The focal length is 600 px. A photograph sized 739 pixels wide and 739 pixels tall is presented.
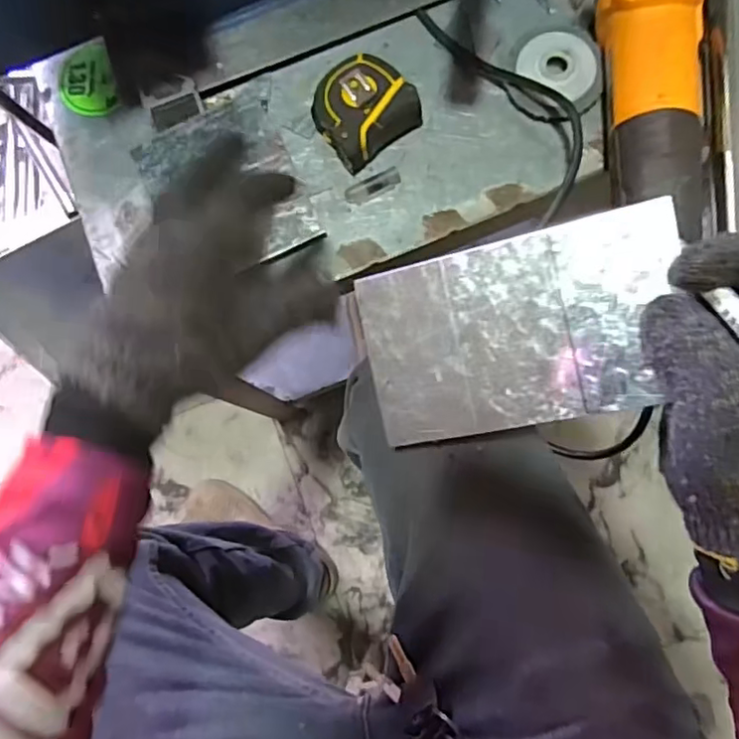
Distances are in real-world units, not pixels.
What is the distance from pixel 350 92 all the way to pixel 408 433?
0.269 meters

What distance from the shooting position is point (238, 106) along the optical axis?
1.583ft

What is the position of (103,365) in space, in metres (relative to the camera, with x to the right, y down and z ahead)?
(-0.131, -0.002, 0.297)

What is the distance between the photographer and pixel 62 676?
28.3cm

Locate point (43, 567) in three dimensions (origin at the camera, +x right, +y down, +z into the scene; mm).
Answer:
(-150, 91, 278)

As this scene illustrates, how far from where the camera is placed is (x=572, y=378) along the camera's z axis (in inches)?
12.40

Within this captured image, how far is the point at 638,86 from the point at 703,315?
0.721 feet

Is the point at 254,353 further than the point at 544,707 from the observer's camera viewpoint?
No

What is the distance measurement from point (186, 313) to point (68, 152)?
0.920 feet

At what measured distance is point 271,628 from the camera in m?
0.941

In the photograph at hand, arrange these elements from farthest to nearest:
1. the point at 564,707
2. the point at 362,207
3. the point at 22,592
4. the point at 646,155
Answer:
the point at 362,207 → the point at 646,155 → the point at 564,707 → the point at 22,592

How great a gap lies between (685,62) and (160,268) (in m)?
0.371

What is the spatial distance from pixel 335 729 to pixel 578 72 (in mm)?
517

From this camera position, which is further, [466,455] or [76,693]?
[466,455]

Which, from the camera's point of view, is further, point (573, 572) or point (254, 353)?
point (573, 572)

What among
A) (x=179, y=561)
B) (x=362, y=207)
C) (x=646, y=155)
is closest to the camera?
(x=646, y=155)

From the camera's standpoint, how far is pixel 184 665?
18.35 inches

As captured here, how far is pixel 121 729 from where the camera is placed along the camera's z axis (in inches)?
17.08

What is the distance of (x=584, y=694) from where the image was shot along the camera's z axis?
1.176 feet

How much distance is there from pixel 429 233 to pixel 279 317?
0.186m

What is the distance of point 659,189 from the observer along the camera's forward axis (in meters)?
0.403

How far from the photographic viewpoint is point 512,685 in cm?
37.4

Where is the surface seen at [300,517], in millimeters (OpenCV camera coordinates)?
(-111, 237, 972)
